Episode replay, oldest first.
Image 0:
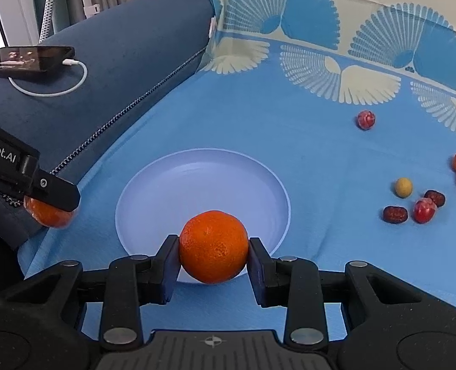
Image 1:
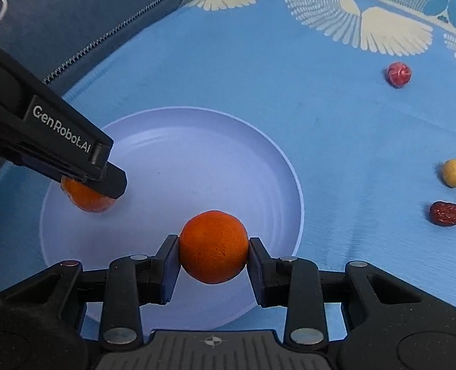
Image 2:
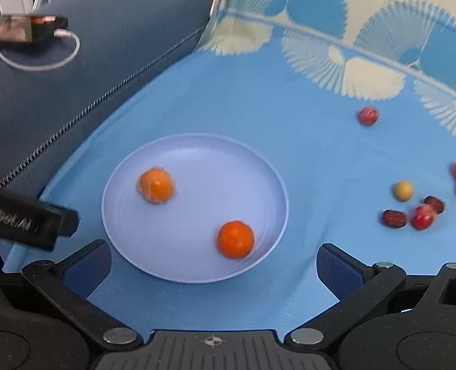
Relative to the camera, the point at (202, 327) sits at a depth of 262 millimetres.
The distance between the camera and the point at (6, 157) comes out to 280 millimetres.
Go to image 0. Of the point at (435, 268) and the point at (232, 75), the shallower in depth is the point at (435, 268).
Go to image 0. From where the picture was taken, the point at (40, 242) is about 322 millimetres away.
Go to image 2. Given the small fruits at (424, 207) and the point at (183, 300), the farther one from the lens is the small fruits at (424, 207).
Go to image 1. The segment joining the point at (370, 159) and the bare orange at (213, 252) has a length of 212 millimetres.
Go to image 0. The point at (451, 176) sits 397 millimetres from the camera.
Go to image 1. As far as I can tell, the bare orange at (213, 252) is 124 millimetres from the camera.
